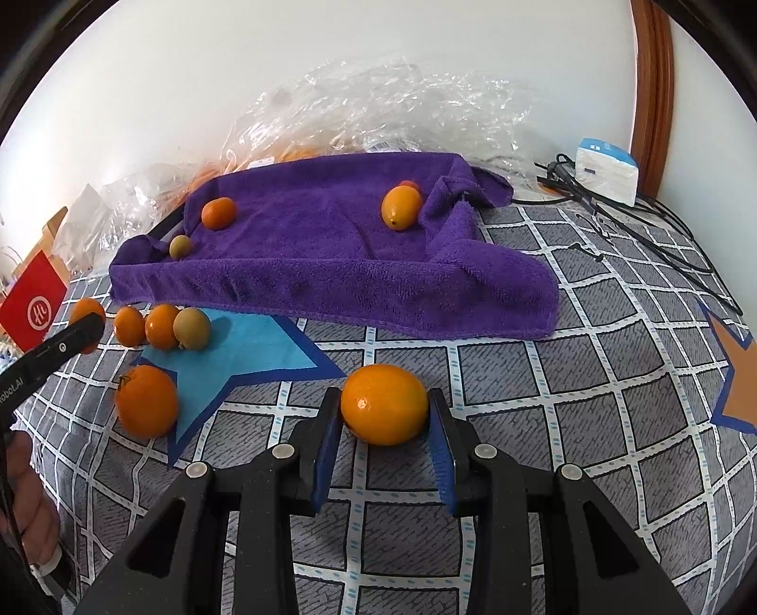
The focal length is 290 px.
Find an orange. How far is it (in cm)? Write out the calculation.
Pixel: (384, 402)
Edges: (340, 404), (427, 404)
Apparent span = 427 - 340 = 87 px
Physical span: about 3.2 cm
Distance = focal length * physical span / apparent span = 290 * 3.2 / 87 = 10.7 cm
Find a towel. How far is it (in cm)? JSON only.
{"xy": [308, 246], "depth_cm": 21.5}
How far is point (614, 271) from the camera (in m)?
0.156
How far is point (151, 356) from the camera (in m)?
0.161
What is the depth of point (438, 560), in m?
0.080
